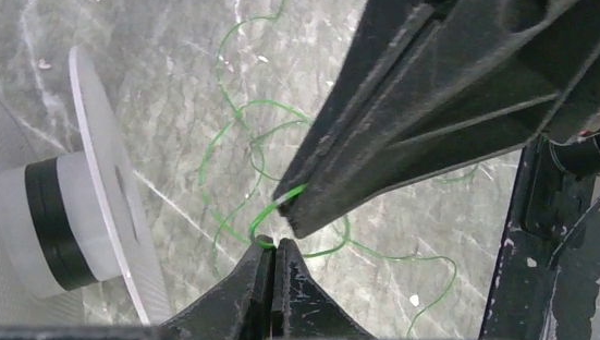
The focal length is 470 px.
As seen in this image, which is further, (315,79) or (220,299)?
(315,79)

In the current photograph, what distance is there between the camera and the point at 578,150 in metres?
0.45

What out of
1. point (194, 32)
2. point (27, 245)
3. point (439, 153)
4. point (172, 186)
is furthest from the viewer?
point (194, 32)

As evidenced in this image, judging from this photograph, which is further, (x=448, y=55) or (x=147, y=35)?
(x=147, y=35)

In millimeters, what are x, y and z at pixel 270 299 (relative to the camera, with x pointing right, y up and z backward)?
(-6, -28, -99)

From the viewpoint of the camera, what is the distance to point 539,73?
123mm

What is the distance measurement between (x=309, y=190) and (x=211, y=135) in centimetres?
30.6

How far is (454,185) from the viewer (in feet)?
1.52

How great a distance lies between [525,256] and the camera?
0.46 metres

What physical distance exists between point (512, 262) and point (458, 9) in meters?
0.42

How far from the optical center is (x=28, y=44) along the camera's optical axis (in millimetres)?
400

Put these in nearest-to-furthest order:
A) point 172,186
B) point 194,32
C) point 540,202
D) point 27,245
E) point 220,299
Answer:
point 220,299, point 27,245, point 172,186, point 194,32, point 540,202

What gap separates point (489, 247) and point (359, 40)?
1.315 feet

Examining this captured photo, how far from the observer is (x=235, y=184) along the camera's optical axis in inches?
16.37

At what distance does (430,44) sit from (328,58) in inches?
14.38

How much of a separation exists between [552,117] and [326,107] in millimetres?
66

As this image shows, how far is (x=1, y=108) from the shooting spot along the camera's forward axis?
1.002 feet

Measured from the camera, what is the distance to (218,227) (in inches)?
15.97

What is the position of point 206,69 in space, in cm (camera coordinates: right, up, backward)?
(-8.5, 9.1, -42.9)

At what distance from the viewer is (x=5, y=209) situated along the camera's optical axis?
0.25 metres

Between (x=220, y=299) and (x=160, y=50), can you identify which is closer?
(x=220, y=299)

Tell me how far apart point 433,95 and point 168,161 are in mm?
335

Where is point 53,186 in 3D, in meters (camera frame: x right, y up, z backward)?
(-0.136, -0.009, -0.257)
